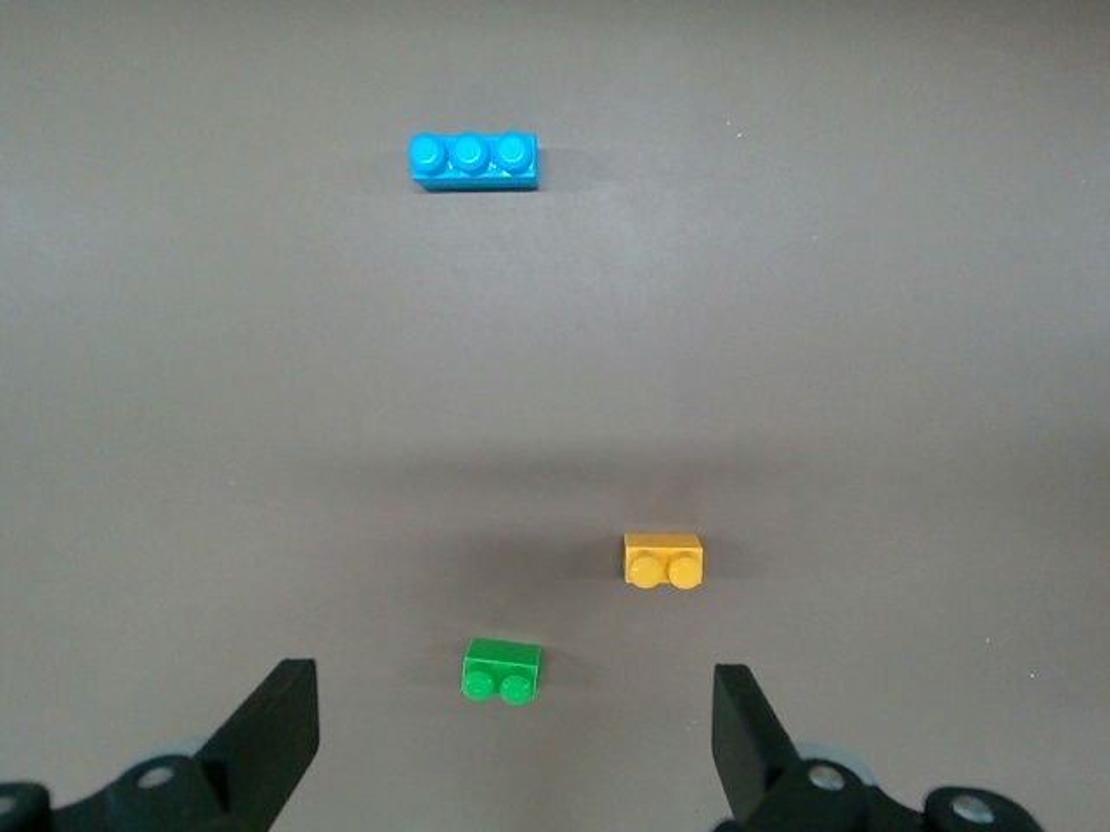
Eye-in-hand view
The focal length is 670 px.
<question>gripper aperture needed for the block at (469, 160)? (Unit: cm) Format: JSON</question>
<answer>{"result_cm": 4.2}</answer>
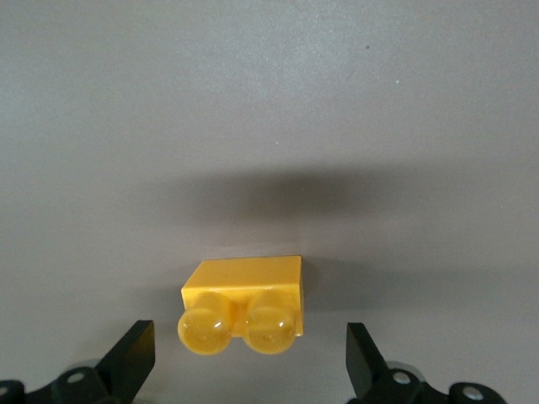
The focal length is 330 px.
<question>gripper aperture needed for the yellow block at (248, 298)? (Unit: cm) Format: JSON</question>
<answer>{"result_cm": 6.3}</answer>
